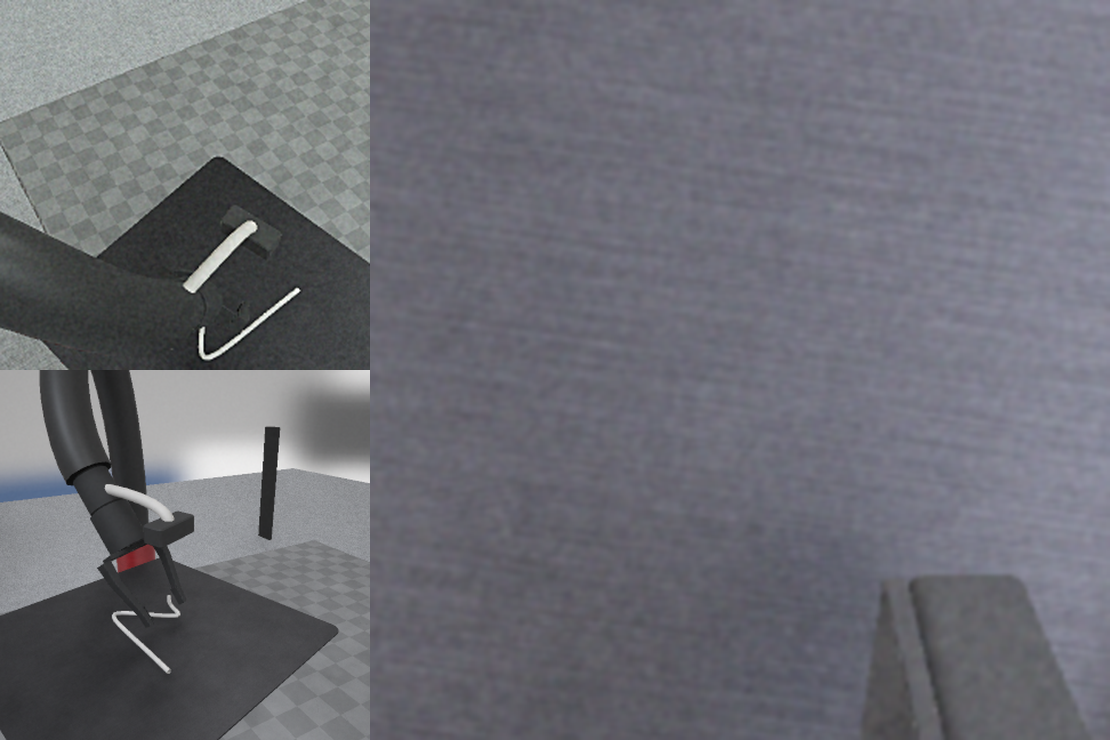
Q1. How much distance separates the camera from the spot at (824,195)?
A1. 0.140 meters

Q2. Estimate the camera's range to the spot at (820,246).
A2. 0.140 meters

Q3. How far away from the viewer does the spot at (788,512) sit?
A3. 0.141 meters

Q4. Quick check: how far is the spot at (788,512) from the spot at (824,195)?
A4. 0.021 meters

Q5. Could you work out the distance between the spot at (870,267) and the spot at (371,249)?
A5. 0.032 meters

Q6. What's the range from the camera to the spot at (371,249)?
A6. 0.138 meters

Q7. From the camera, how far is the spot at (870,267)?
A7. 0.140 meters

